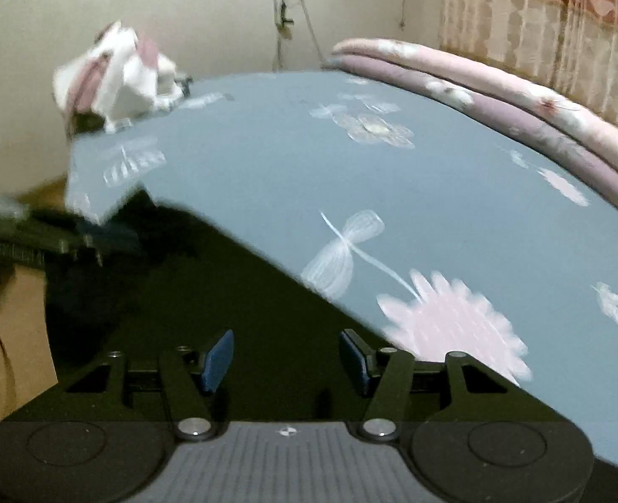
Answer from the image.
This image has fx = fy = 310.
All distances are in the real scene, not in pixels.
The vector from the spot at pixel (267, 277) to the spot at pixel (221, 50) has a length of 165.9 centimeters.
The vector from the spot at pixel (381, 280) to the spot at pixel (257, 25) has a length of 176.3 centimeters.
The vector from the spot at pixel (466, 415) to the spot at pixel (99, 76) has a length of 81.3 centimeters.
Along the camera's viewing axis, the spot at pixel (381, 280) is 27.5 centimeters out.
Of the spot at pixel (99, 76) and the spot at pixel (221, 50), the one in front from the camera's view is the spot at pixel (99, 76).
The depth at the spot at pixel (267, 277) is 22.7 centimeters.
